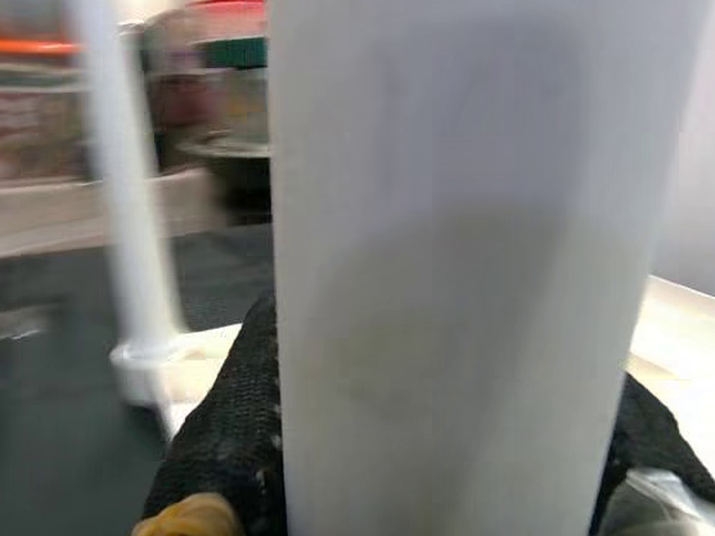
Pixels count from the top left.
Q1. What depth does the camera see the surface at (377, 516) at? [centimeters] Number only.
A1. 5.4

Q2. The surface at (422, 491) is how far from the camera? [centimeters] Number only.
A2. 5.4

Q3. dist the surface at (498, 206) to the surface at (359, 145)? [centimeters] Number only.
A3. 1.5

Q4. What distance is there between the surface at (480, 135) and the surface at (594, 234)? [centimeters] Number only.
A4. 1.6

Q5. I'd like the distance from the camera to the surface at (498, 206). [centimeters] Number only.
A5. 5.1

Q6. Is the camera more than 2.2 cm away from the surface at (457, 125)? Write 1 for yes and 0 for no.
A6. 1

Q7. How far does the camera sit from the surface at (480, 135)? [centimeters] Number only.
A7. 4.9

